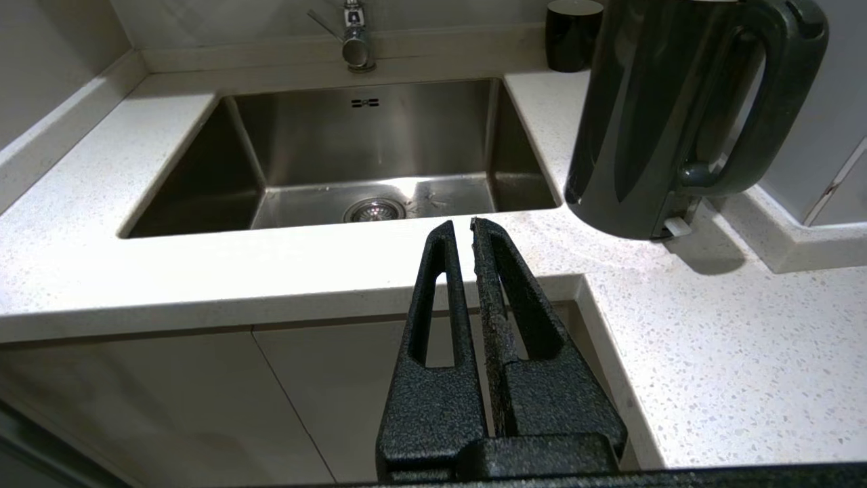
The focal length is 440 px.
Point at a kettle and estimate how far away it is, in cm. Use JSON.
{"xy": [679, 53], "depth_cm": 32.3}
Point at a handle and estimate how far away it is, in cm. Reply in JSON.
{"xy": [787, 22], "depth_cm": 26.8}
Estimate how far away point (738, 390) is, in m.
0.323
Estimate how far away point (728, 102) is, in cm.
34.1
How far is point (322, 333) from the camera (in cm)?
46.8
